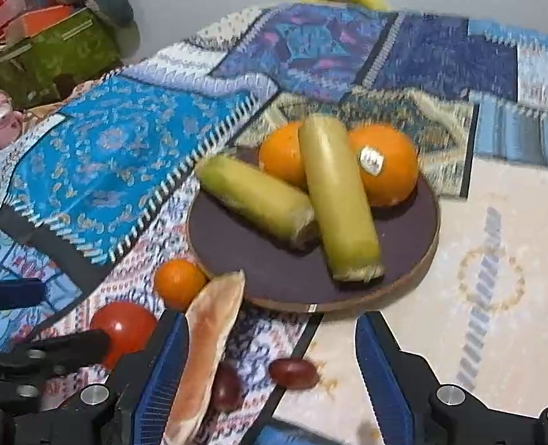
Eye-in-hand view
camera to the pink pomelo wedge distance pls
Give it in mm. -> I'd estimate 202 mm.
Compared with pixel <421, 116>, is the red tomato farther from the camera? Return a boolean. -> false
Give the pixel coordinates of the dark round plate. -> <413, 231>
